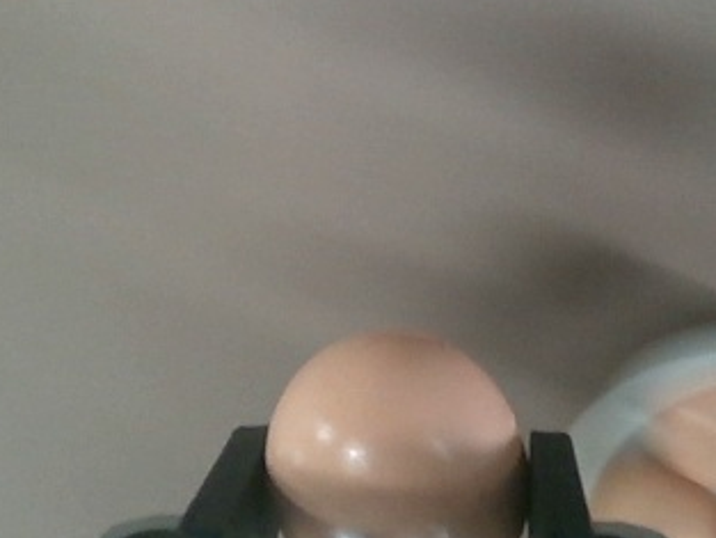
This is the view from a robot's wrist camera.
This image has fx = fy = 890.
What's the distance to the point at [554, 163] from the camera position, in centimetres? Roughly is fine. about 26 cm
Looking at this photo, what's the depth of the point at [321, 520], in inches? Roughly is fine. about 6 in
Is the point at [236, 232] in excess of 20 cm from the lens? yes
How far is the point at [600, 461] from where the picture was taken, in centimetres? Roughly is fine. about 26 cm
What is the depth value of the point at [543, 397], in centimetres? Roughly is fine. about 29 cm
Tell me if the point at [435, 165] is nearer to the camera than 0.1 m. no
